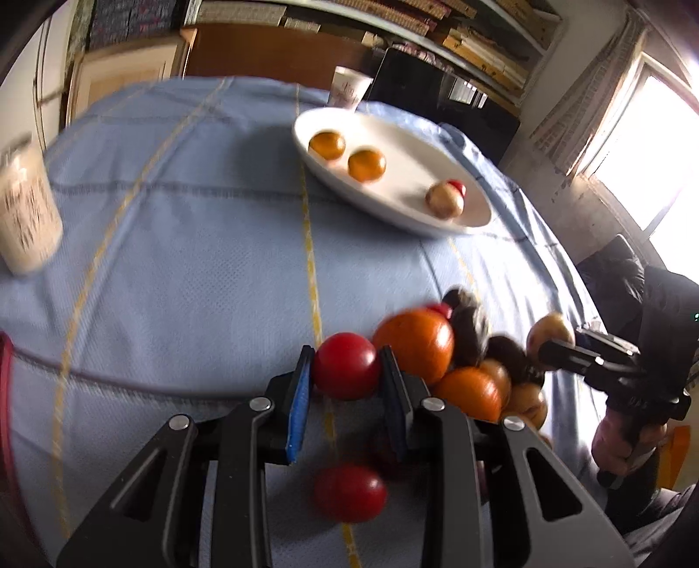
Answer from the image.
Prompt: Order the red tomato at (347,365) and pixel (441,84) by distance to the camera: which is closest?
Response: The red tomato at (347,365).

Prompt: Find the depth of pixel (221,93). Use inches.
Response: 13.6 in.

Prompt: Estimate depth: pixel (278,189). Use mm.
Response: 224 mm.

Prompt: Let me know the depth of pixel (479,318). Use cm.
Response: 15.0 cm.

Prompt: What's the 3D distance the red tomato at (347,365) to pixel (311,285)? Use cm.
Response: 8.1 cm.

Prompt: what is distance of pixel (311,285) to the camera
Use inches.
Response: 7.0 in.

